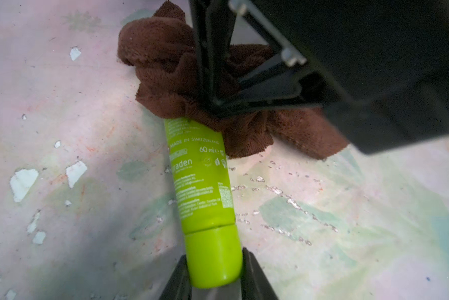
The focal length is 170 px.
[request] If I want the fingers aimed exactly at the brown cloth at pixel <162, 57>, how do I shift them without going forward?
[reply] 31 mm left, then 92 mm up
[request] How far ahead of the fingertips, along the approach axis, is the brown cloth at pixel <162, 57>?
[reply] About 48 mm
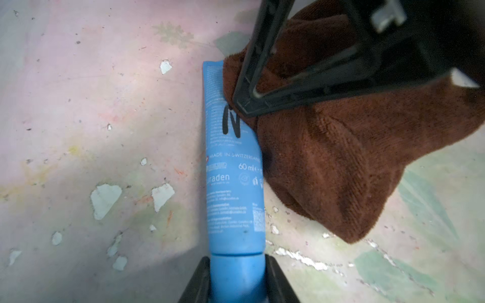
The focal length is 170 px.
[request] If I want the fingers aimed exactly at the brown cloth at pixel <341, 162>, how do I shift them without going forward?
[reply] 49 mm right, then 51 mm up
[request] How far ahead of the fingertips, along the approach axis, is the brown cloth at pixel <341, 162>?
[reply] About 8 mm
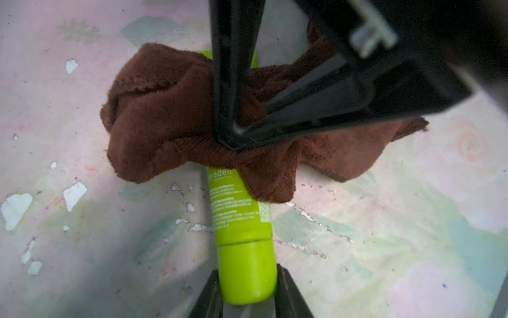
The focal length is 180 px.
[request] If I want the fingers aimed exactly at the brown cloth at pixel <164, 118>, how do I shift them without going forward?
[reply] 34 mm left, then 72 mm up
[request] How far ahead of the fingertips, along the approach axis, is the lime-green toothpaste tube at pixel <239, 209>?
[reply] About 6 mm
